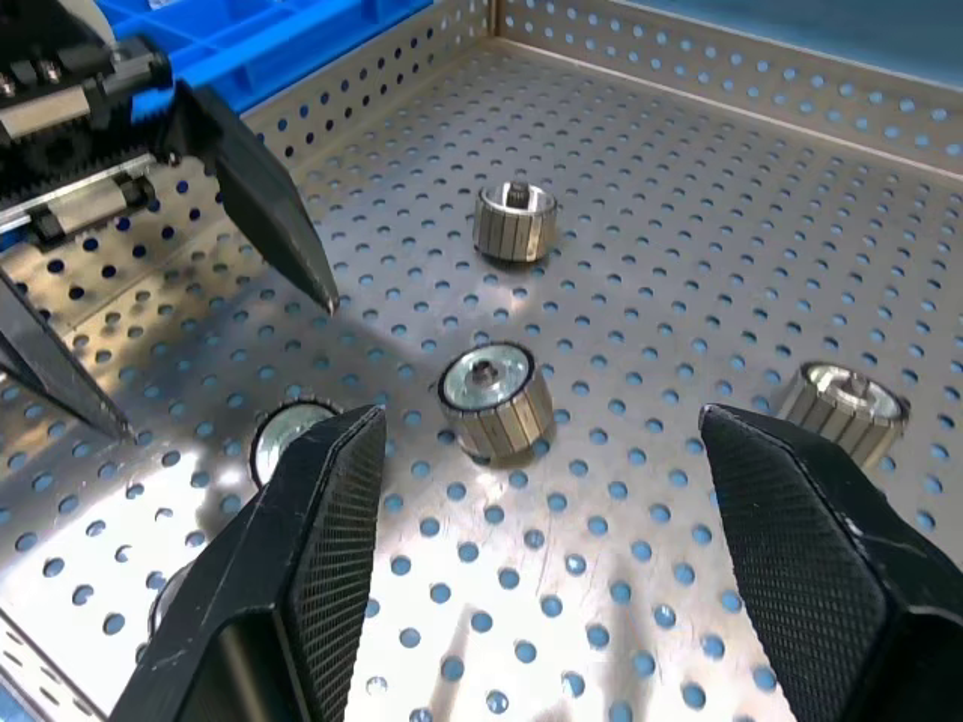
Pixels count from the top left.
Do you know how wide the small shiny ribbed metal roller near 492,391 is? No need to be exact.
3 centimetres wide.
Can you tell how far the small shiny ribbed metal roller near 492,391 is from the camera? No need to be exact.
19 centimetres from the camera.
